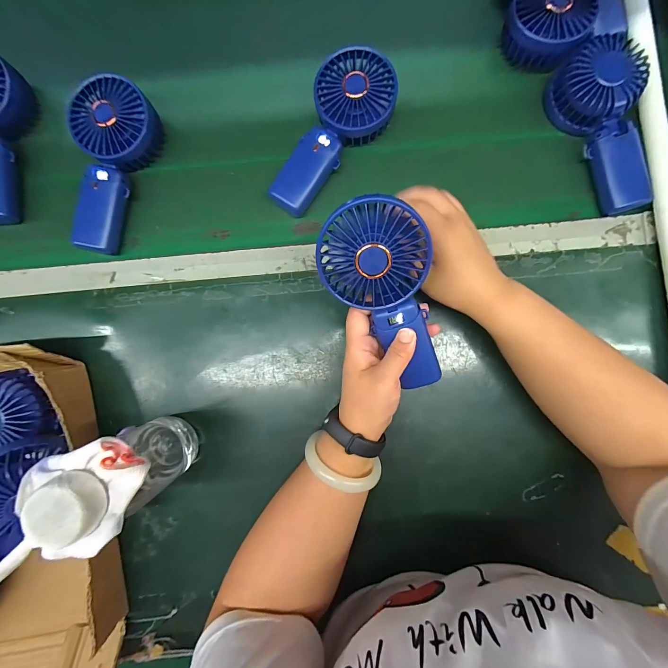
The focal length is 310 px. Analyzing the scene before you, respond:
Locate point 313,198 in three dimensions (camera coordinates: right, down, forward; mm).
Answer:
(-23, -154, 356)

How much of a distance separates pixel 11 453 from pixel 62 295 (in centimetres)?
16.8

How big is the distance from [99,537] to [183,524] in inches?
5.99

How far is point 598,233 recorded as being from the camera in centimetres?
35.0

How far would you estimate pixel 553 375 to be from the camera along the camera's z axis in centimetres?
28.0

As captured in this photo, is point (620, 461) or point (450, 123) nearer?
point (620, 461)

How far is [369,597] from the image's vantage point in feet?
1.07

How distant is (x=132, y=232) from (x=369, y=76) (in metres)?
0.31

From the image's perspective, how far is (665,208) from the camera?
329 mm

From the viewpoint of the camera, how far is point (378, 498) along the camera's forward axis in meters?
0.33

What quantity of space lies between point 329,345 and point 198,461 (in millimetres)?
190

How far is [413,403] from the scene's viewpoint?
0.35 metres

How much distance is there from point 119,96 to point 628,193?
1.808 ft

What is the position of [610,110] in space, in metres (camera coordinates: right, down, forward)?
(0.289, -0.232, 0.326)

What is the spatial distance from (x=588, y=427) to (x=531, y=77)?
0.39 m

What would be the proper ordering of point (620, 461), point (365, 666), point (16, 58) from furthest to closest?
point (16, 58)
point (620, 461)
point (365, 666)

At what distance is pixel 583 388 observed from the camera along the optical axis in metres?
0.27

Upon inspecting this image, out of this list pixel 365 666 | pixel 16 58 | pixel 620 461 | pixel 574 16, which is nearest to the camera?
pixel 365 666

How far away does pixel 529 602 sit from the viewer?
8.09 inches

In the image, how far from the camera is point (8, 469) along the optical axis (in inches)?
10.65

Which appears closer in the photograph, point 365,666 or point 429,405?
point 365,666

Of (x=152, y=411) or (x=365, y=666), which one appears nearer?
(x=365, y=666)

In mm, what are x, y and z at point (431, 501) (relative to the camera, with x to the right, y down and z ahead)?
(104, 179, 335)
